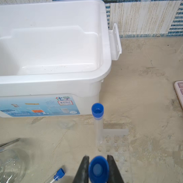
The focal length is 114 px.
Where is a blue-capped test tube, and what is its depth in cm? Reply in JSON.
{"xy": [98, 176], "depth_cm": 7.1}
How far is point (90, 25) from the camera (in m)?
0.307
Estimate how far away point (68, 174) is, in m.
0.250
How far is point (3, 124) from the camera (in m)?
0.311
